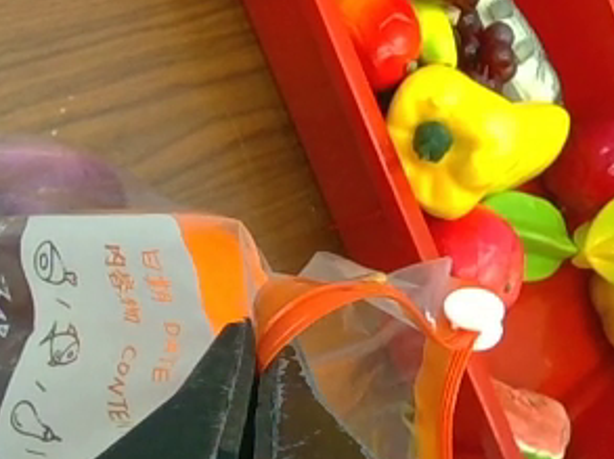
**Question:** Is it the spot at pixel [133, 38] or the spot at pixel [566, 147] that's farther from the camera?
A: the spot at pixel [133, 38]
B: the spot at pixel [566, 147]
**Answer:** B

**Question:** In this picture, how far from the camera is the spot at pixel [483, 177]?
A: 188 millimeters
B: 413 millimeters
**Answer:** B

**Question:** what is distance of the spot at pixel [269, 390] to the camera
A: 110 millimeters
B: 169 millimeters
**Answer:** A

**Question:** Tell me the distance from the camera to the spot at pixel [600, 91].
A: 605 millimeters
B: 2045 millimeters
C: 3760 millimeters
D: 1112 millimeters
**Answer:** A

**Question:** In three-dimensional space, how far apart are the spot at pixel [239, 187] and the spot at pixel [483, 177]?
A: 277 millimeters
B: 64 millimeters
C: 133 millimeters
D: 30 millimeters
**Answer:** C

